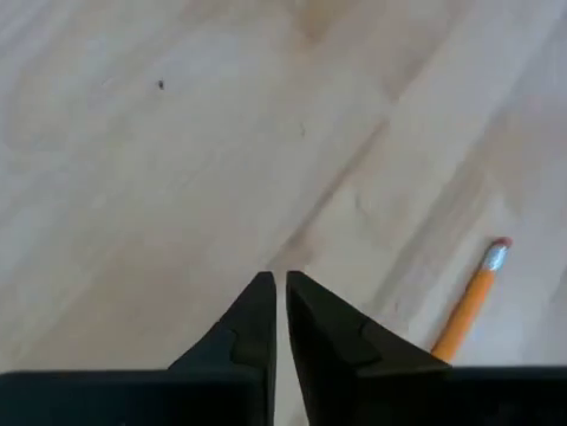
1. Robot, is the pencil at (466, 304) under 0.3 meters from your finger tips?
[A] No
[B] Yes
[B] Yes
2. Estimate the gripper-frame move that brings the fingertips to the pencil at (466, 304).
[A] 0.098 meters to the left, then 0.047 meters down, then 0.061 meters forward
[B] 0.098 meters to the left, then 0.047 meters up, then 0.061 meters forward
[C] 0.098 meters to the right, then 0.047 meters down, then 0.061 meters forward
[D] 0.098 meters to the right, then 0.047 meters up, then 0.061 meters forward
[C] 0.098 meters to the right, then 0.047 meters down, then 0.061 meters forward
